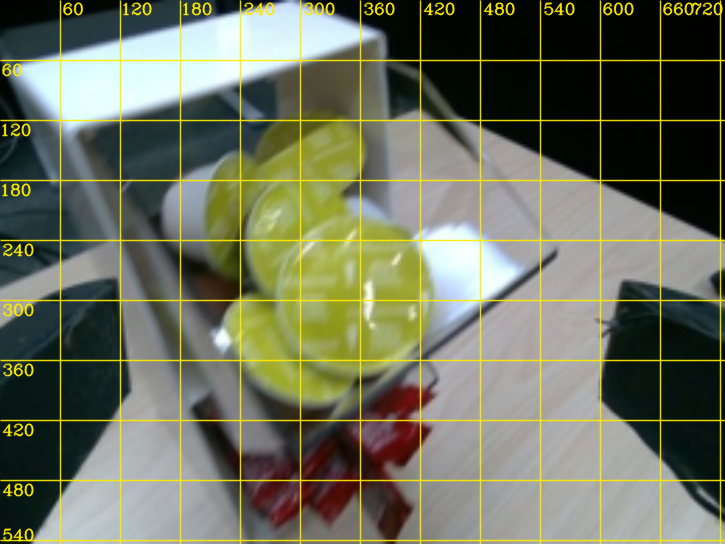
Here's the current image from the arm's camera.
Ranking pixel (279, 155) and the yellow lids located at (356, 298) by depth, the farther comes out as pixel (279, 155).
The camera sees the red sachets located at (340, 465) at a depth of 9.4 in.
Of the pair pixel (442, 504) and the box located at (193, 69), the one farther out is pixel (442, 504).
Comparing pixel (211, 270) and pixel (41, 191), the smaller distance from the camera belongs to pixel (211, 270).
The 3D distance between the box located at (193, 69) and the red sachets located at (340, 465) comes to 7.4 in.
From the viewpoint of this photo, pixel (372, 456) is 8.8 in away.
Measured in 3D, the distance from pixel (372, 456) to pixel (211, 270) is 4.3 in.
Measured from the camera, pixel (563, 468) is 13.5 in away.
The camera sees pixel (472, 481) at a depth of 13.1 in.
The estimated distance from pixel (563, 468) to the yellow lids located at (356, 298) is 10.0 in.
